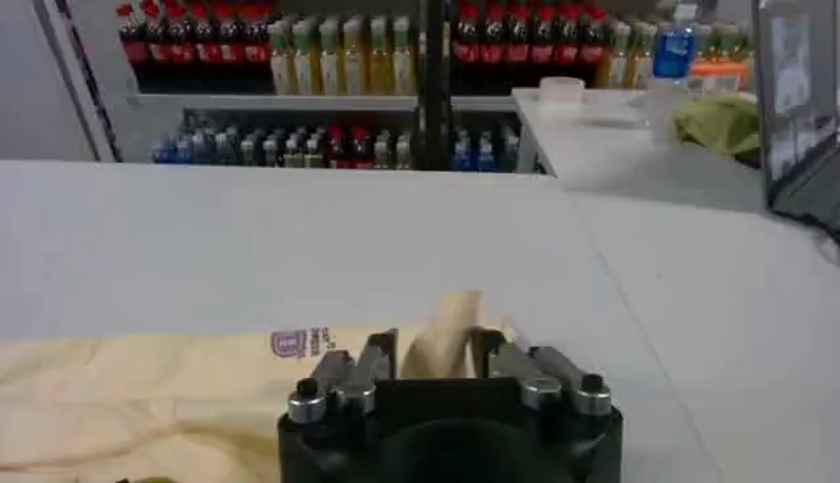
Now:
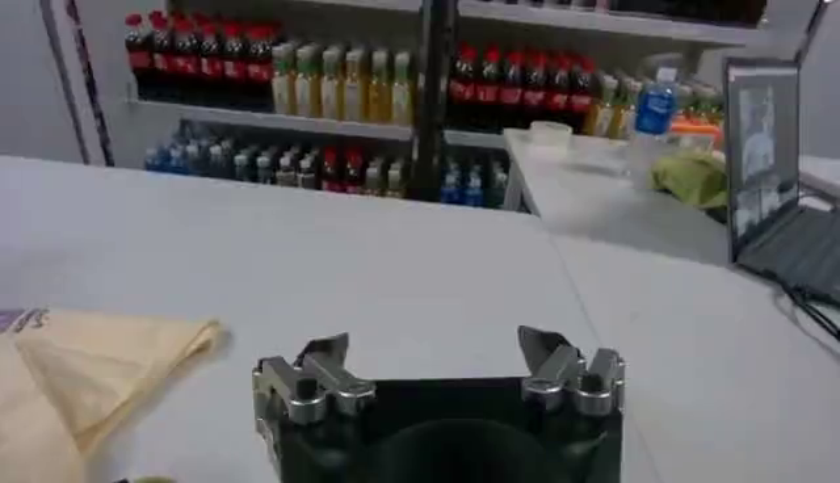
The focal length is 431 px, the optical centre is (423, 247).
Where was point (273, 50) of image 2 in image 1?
[269, 28]
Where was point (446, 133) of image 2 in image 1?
[453, 99]
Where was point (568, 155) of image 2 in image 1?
[582, 110]
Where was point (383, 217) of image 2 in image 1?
[393, 191]
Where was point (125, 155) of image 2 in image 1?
[132, 150]
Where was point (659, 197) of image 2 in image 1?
[683, 146]
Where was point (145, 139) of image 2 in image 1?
[151, 133]
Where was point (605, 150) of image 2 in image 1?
[621, 101]
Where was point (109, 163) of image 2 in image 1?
[117, 159]
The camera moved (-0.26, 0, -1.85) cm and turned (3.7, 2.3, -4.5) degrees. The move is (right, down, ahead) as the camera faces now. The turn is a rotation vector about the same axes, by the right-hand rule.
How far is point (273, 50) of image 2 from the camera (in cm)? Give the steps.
Match in image 1: (269, 28)
Lens distortion: small
With the camera's turn undone = (269, 28) rotated by (-3.7, -2.3, 4.5) degrees = (271, 47)
Disparity in y = 47 - 50 = -3 px, too small to triangulate
Depth by eye ~ 123.2 cm
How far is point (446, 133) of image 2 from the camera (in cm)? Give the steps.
Match in image 1: (453, 99)
Lens distortion: small
With the camera's turn undone = (453, 99) rotated by (-3.7, -2.3, 4.5) degrees = (445, 132)
Disparity in x = 445 - 446 = -1 px, too small to triangulate
Depth by eye ~ 128.6 cm
